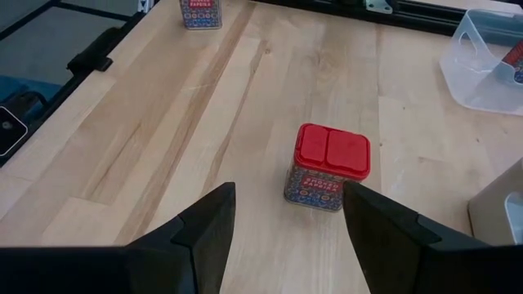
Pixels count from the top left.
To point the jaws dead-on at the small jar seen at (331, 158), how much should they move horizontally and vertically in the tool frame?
Right: 0.047 metres and down: 0.032 metres.
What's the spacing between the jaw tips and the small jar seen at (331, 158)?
0.125 metres.
